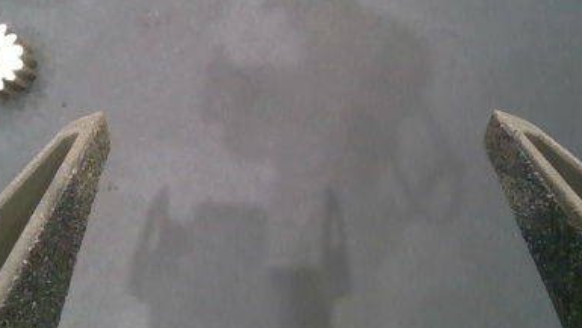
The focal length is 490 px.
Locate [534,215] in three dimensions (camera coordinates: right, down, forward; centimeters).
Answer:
(5.1, 1.1, 10.8)

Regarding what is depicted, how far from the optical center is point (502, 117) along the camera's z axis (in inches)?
4.88

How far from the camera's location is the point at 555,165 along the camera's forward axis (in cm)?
10.9

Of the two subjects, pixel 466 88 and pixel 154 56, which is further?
pixel 466 88

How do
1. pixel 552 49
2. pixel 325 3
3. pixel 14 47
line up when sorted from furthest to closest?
pixel 552 49
pixel 325 3
pixel 14 47

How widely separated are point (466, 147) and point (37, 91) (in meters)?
0.271

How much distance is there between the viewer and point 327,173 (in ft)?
1.016

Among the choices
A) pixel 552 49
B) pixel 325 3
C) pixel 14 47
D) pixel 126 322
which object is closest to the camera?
pixel 14 47

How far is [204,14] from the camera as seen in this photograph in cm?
30.3

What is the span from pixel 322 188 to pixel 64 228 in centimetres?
22.2

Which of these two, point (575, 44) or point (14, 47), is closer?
point (14, 47)

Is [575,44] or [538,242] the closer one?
[538,242]

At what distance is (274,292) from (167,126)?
121 millimetres

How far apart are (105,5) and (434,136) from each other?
0.224 metres

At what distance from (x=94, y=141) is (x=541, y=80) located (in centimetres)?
30.9

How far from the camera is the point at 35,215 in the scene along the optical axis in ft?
0.283

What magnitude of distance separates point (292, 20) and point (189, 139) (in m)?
0.100

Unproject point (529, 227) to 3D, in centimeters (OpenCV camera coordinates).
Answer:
(5.1, 1.4, 11.0)

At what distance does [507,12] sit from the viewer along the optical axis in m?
0.333

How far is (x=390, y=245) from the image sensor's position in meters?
0.313

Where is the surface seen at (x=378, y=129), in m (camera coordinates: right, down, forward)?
(0.054, -0.022, 0.316)

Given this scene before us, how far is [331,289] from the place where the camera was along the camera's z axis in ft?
1.004

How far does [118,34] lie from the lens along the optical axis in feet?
0.966
